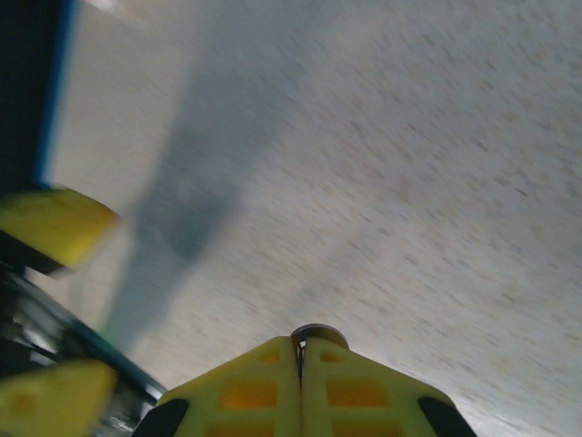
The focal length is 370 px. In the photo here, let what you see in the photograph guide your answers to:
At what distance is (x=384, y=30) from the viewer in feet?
0.806

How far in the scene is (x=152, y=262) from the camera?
38.3 cm

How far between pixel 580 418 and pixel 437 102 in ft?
0.577

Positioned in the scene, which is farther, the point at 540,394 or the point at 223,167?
the point at 223,167

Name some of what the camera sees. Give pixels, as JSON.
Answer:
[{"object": "key", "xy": [319, 333]}]

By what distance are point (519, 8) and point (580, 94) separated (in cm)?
6.0

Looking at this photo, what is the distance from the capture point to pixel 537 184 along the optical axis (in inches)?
7.25

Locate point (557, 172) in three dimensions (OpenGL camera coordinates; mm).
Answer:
(132, 23, -179)

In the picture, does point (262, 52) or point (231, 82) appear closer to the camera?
point (262, 52)

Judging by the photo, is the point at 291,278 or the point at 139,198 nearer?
the point at 291,278

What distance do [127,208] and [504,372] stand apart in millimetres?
390

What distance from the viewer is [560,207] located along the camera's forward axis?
17.7 centimetres

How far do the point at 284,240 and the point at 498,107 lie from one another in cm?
16.3

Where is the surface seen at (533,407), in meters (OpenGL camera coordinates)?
(0.118, -0.092, -0.176)

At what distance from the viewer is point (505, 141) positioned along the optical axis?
0.640ft

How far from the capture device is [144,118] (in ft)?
1.376

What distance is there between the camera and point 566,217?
17.5 cm

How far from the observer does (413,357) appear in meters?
0.213
